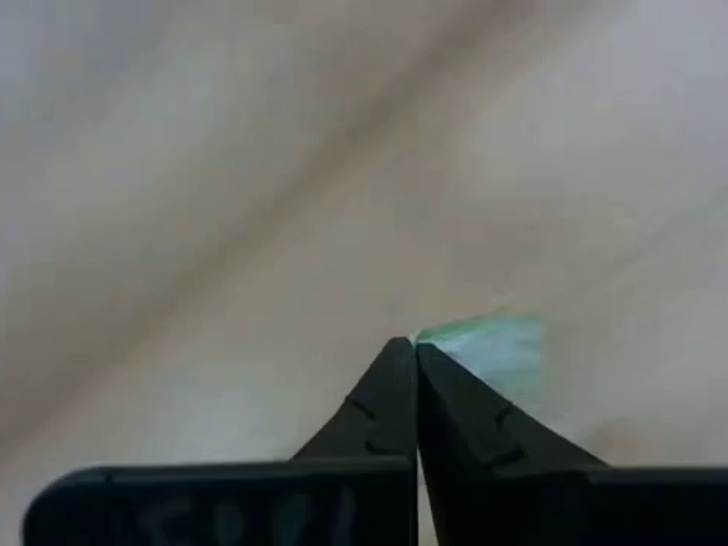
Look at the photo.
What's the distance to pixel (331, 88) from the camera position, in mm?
Close to 131 millimeters.
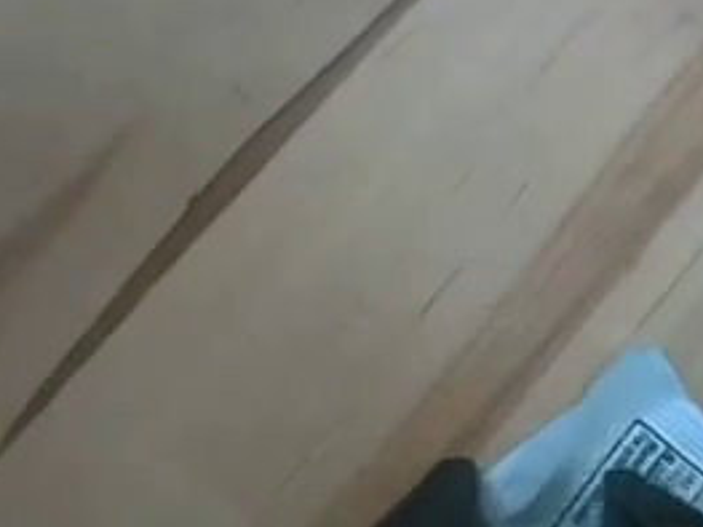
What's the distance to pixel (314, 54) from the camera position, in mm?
Close to 104 millimeters.
